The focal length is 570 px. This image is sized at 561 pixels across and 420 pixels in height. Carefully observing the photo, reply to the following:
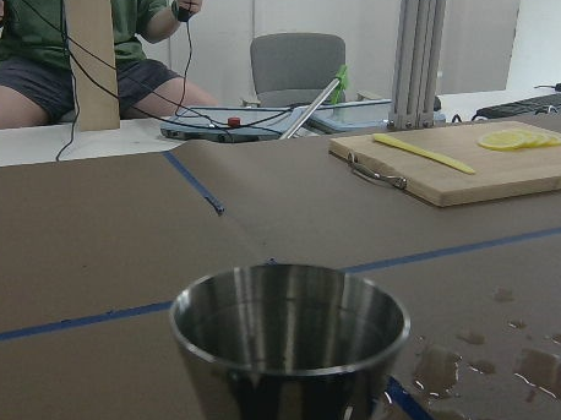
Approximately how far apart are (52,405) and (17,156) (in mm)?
920

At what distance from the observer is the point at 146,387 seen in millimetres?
323

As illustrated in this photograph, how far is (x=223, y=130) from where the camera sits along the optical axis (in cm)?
120.6

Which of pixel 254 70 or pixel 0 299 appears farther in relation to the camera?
pixel 254 70

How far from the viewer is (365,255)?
19.31 inches

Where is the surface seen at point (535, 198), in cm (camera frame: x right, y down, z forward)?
(27.3, -1.2, 63.3)

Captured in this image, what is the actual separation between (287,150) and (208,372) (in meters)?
0.635

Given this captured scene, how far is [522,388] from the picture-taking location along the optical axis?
0.336 meters

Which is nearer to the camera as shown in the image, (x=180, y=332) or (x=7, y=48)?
(x=180, y=332)

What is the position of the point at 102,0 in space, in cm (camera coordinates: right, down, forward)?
(-39.4, -46.4, 122.8)

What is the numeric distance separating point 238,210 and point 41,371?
285mm

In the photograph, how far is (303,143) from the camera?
0.826 meters

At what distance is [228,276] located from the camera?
214 mm

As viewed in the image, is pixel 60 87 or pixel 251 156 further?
pixel 60 87

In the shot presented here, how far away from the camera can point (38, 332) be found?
36.9 centimetres

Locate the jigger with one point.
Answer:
(288, 356)

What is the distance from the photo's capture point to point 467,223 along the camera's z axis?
0.562 metres

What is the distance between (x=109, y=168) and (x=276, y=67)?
189.8cm
